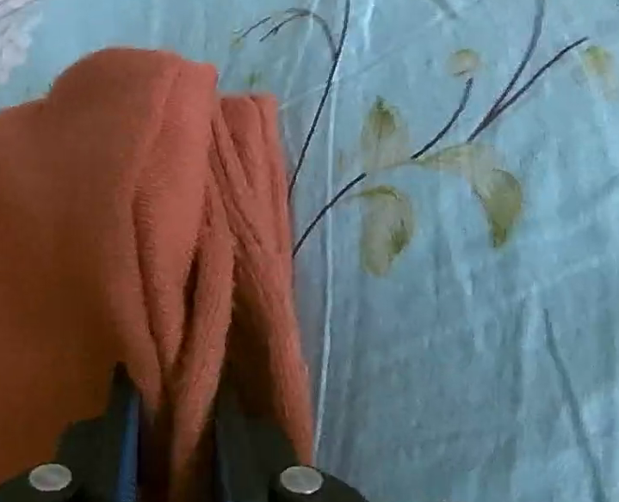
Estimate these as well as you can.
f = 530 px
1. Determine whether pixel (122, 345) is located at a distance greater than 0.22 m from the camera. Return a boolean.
false
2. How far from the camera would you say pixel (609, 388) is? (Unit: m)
roughly 0.10 m
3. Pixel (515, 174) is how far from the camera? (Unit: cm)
roughly 13 cm
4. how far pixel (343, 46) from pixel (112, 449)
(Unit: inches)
roughly 6 in
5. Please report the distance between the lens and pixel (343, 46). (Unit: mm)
roughly 178 mm
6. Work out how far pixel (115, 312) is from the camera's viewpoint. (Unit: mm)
roughly 109 mm
